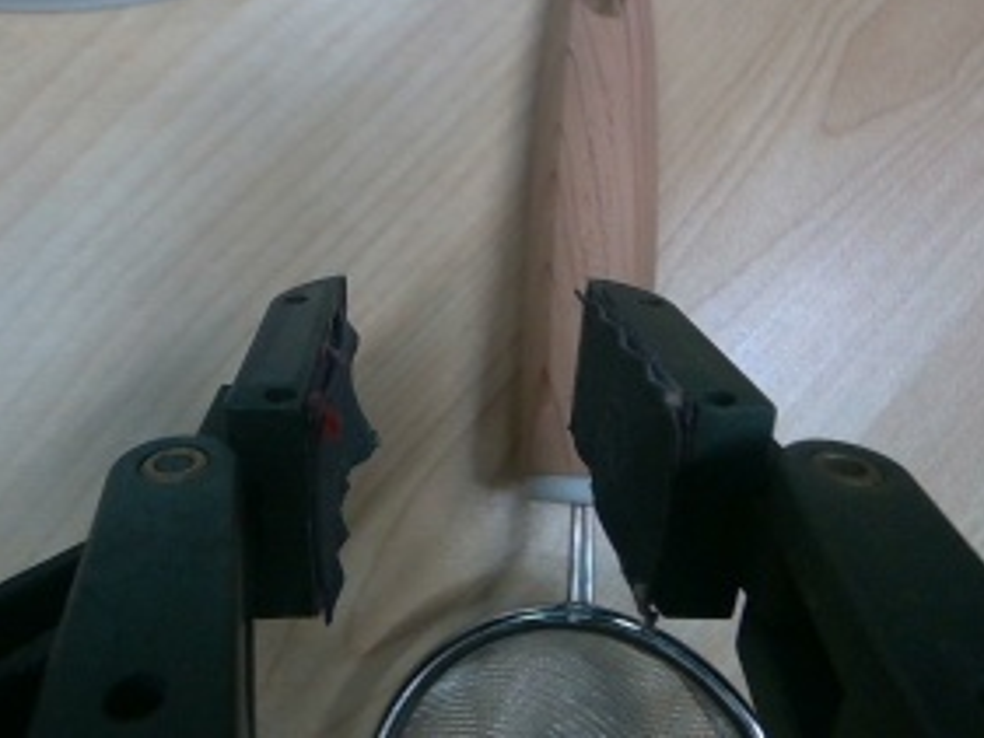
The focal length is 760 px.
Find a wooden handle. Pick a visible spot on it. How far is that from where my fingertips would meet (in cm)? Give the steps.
Where the fingertips would meet: at (463, 332), depth ≈ 11.2 cm
Wooden handle: at (593, 155), depth ≈ 14.2 cm
Forward = object depth - fingertip depth = 14.2 - 11.2 = 3.0 cm
Right of the fingertips ≈ 2.7 cm
Down from the fingertips ≈ -3.3 cm
Distance = √(forward² + right² + down²) = √(3.0² + 2.7² + (-3.3)²) = 5.2 cm
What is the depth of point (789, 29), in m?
0.170
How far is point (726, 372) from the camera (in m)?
0.078
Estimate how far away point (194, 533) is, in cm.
6.2
